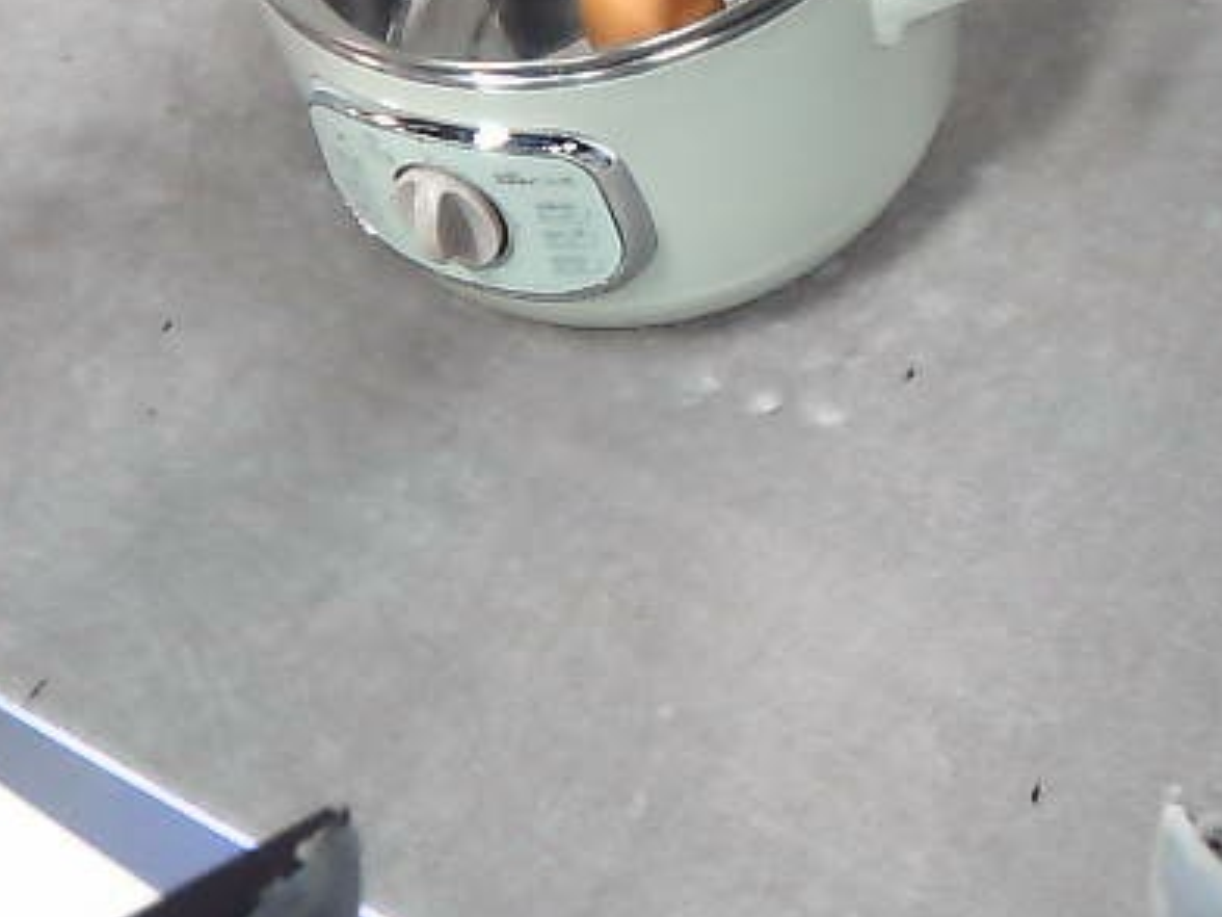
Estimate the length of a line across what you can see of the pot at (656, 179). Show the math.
Actual span ≈ 22.3 cm
Opposite edges: (297, 77), (952, 77)
Span in the image = 952 - 297 = 655 px
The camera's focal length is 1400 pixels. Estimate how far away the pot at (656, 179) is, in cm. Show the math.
Distance = focal length × actual span / span in the image = 1400 × 22.3 / 655 = 47.7 cm
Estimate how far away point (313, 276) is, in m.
0.57
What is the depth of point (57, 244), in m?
0.59
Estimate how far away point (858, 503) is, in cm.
49.0
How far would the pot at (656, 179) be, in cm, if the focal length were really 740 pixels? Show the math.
Distance = focal length × actual span / span in the image = 740 × 22.3 / 655 = 25.2 cm
